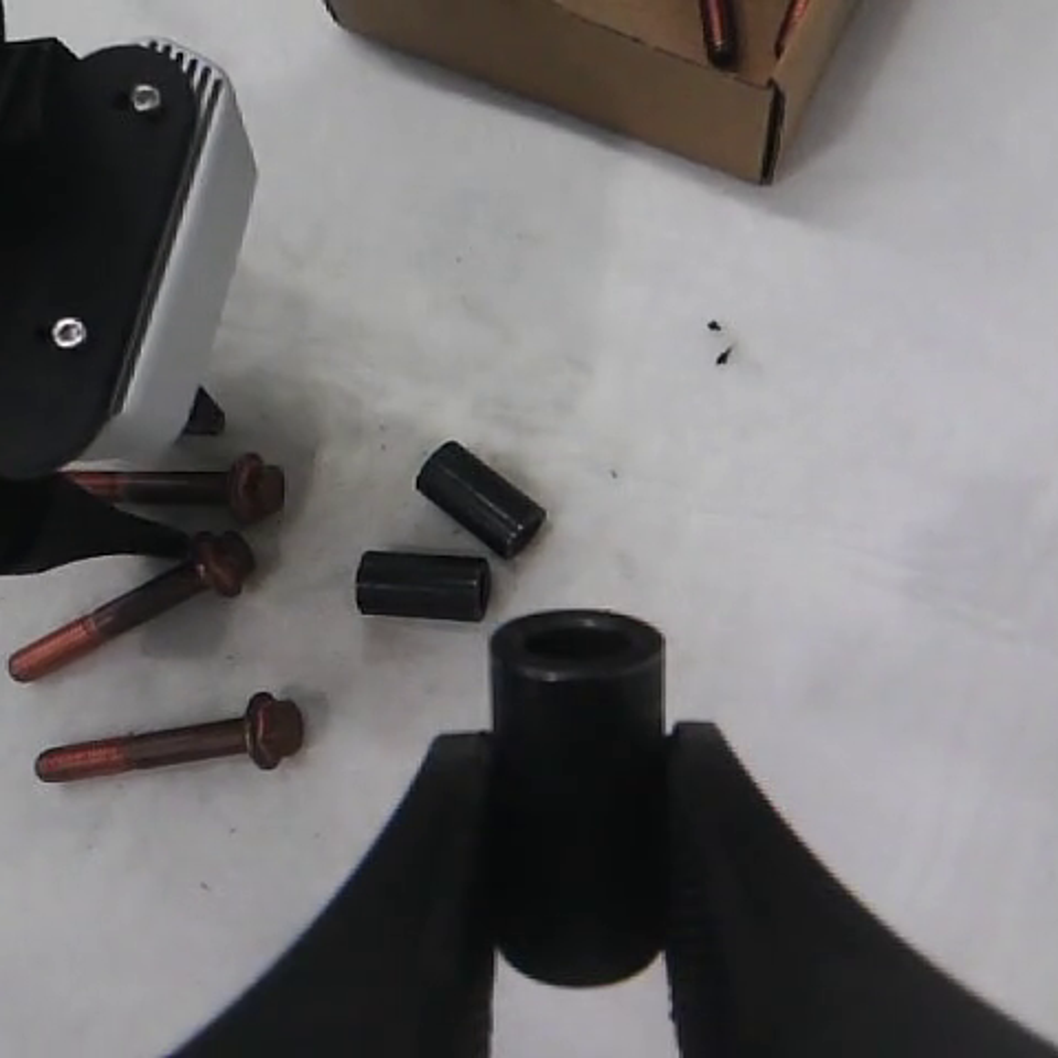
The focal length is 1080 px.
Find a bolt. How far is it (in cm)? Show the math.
Pixel: (219, 567)
Edge pixels: (17, 650), (250, 551)
Span in pixels = √((250 − 17)² + (650 − 551)²) = 253 px
Real span ≈ 6.9 cm
Depth = focal length × real span / span in pixels = 1080 × 6.9 / 253 = 29.5 cm
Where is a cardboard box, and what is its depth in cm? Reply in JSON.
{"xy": [620, 65], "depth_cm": 29.0}
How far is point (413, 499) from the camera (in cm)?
30.7
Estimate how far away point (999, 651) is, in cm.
28.5
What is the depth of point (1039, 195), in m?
0.31
